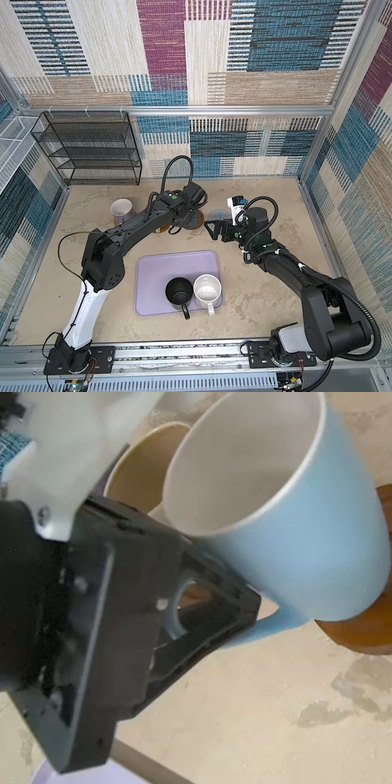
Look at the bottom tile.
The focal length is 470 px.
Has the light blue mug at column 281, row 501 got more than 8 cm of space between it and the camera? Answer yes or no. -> yes
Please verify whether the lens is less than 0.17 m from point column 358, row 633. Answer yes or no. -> no
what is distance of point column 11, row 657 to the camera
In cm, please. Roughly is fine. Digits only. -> 15
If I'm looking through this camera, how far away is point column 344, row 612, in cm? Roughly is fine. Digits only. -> 23
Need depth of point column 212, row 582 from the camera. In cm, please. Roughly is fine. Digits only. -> 19
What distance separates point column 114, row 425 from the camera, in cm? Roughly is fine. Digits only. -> 15
